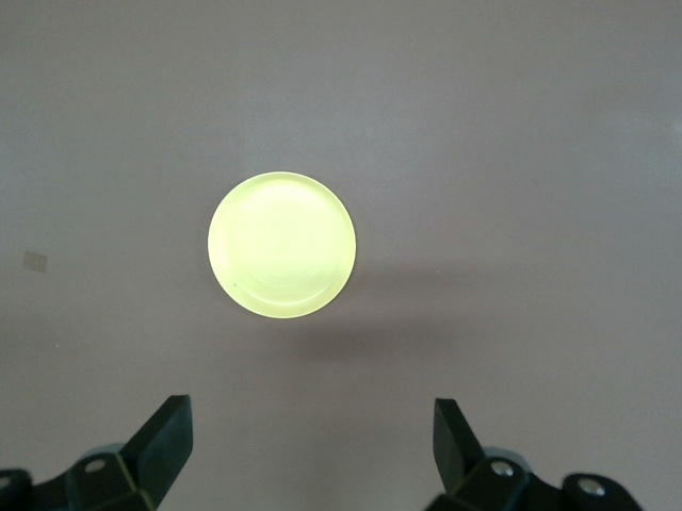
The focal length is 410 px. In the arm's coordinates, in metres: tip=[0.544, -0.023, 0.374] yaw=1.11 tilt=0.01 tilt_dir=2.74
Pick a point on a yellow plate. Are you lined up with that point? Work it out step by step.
Yellow plate: at (280, 245)
Where the gripper would land: (332, 271)
Gap right in the image ~ -0.067 m
Gap up in the image ~ 0.035 m
Image right, in the arm's axes = (cos(yaw), sin(yaw)) = (cos(1.11), sin(1.11)) = (0.445, 0.896)
Image up, in the arm's axes = (-sin(yaw), cos(yaw)) = (-0.896, 0.445)
Move = gap right * image right + gap up * image up = -0.067 * (0.445, 0.896) + 0.035 * (-0.896, 0.445) = (-0.061, -0.044) m
Target = tip + move = (0.544, -0.023) + (-0.061, -0.044) = (0.483, -0.067) m
Distance to move = sqrt((-0.061)**2 + (-0.044)**2) = 0.075 m
Lined up (within 0.02 m)? 0.075 >= 0.02, so no
